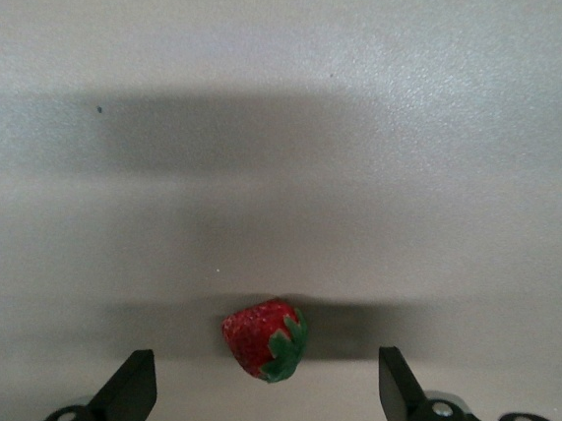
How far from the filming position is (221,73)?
0.475 ft

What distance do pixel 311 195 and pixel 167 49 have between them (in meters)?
0.08

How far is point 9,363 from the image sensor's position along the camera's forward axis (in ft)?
0.61

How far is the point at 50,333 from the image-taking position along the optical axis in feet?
0.59

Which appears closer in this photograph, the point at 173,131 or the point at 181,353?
the point at 173,131

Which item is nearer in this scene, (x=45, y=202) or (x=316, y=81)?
(x=316, y=81)

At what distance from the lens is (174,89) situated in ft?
0.48

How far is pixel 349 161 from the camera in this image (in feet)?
0.49

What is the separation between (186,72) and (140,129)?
0.03 m

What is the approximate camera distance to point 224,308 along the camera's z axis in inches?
6.67

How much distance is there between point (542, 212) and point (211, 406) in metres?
0.17

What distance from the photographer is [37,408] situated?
0.626 ft

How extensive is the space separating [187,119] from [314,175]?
0.178 feet

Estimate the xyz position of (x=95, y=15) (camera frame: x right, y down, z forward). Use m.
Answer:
(-0.069, -0.072, 0.143)

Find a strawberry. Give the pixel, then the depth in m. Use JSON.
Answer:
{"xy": [265, 339], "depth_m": 0.150}

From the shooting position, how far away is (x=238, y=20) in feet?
0.46

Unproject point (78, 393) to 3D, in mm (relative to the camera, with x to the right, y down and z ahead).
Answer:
(-99, 90, 187)
